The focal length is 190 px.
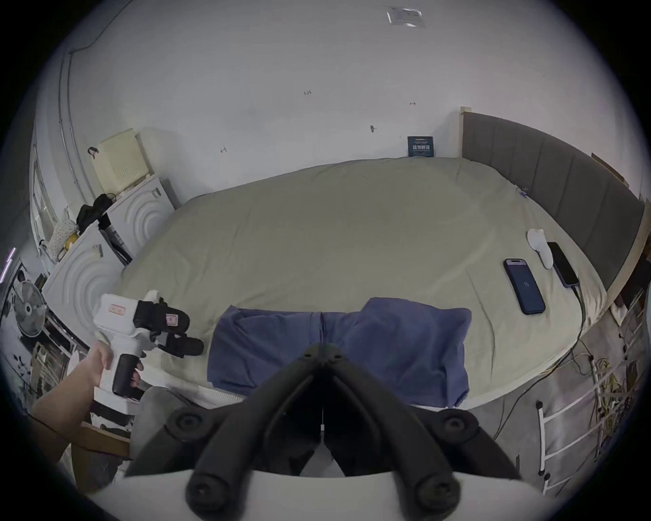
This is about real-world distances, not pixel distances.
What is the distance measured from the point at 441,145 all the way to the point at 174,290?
156.9cm

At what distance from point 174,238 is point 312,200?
68.9cm

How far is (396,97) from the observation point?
81.2 centimetres

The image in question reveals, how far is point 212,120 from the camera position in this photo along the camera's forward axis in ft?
2.975

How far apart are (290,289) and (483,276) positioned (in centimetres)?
41.6

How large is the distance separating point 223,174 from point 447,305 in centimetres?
148.5

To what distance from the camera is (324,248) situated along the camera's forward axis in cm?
47.1

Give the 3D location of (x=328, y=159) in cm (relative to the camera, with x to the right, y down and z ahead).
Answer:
(2.0, -64.2, 111.6)

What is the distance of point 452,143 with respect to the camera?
3.105 feet

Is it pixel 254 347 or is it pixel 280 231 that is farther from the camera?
pixel 280 231

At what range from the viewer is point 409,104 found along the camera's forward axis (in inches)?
32.79

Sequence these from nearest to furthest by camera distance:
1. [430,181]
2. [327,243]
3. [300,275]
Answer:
[300,275] < [327,243] < [430,181]

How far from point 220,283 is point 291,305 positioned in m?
0.219

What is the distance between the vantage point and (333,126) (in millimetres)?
971

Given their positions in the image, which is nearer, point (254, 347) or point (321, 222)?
point (254, 347)

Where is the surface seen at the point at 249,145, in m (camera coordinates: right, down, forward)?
(-0.496, -0.753, 1.049)

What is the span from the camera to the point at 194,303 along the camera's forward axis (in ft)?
1.335

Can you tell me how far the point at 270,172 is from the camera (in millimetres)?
1178

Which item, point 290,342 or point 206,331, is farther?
point 206,331

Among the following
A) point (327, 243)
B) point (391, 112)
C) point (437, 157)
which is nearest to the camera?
point (327, 243)

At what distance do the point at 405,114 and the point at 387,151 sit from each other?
277 mm

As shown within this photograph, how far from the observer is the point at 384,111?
2.902ft

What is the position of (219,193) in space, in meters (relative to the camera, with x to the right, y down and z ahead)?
(-0.713, -0.452, 1.119)
